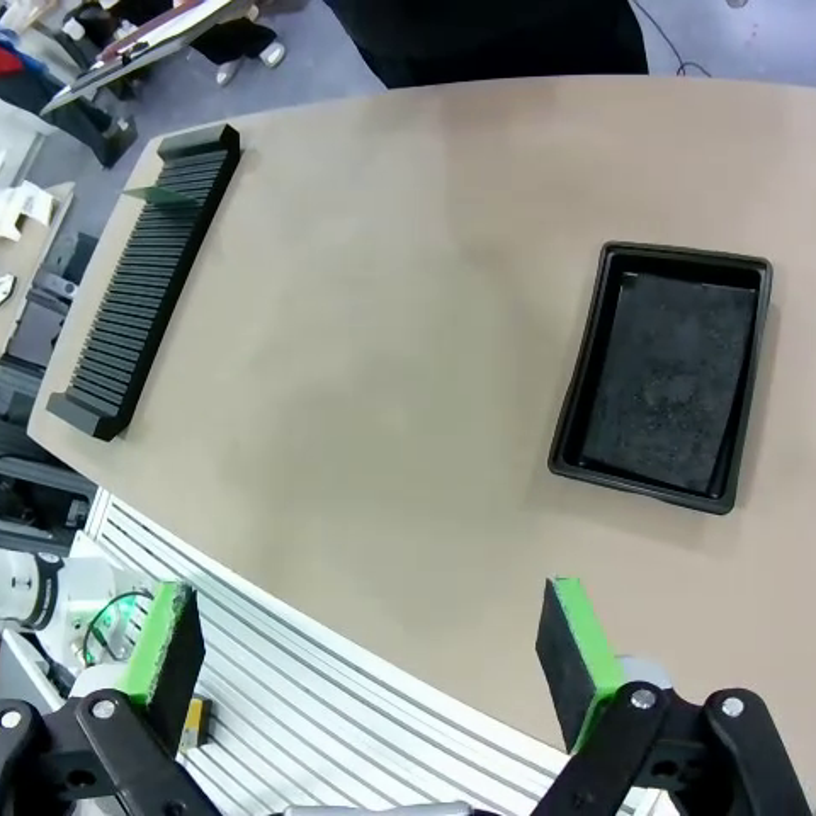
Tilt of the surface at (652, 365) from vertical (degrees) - 89 degrees
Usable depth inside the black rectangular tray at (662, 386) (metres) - 0.02 m
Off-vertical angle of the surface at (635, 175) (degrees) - 90 degrees
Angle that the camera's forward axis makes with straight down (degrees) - 35 degrees
